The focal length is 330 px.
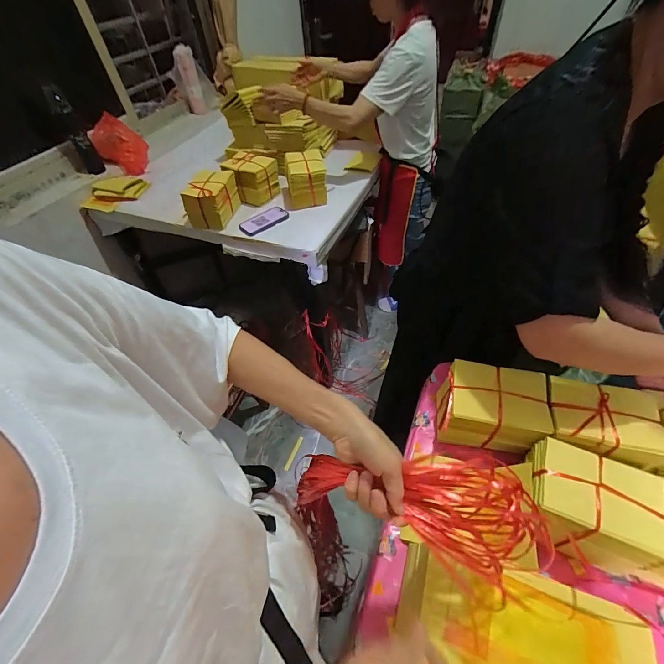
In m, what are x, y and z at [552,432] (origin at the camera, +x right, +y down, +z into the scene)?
(0.365, 0.166, 0.550)

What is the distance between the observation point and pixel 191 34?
2.07m

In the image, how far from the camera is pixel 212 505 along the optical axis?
0.24 m

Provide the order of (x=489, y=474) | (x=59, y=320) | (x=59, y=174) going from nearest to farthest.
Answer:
(x=59, y=320), (x=489, y=474), (x=59, y=174)

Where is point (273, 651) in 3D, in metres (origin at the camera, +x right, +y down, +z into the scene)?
(-0.061, 0.332, 0.345)

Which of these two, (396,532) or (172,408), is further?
(396,532)

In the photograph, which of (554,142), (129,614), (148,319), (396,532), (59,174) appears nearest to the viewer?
(129,614)

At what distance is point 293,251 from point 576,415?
796 millimetres

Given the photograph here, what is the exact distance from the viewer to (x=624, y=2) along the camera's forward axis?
17.49 inches

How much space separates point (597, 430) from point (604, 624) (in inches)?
10.16

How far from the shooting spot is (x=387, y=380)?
3.103 ft

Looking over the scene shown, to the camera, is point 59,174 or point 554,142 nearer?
point 554,142

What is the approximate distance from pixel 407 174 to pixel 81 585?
1.43 meters

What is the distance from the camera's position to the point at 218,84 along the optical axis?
1.98 metres

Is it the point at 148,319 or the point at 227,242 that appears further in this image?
the point at 227,242

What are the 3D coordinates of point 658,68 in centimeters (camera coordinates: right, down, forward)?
(41.1, -33.2, 41.9)

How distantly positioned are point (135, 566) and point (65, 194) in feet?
5.19

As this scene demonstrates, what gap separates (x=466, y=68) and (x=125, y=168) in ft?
6.15

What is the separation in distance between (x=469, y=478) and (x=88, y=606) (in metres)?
0.33

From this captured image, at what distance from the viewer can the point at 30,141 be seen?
4.670ft

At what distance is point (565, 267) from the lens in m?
0.50

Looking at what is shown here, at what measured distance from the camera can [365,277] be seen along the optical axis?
62.99 inches

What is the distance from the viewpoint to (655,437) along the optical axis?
52.0 centimetres
